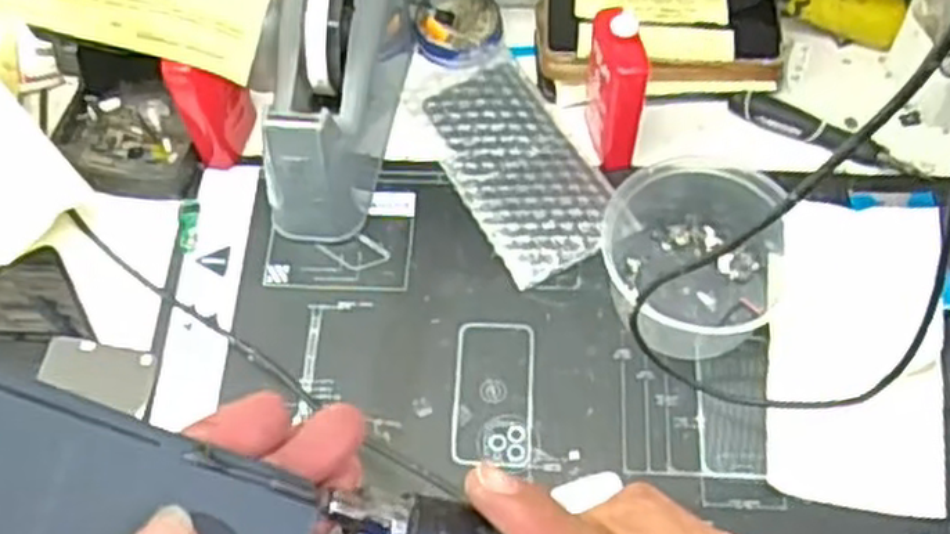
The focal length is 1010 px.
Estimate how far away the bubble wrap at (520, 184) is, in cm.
68.8
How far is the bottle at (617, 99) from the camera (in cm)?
64.8
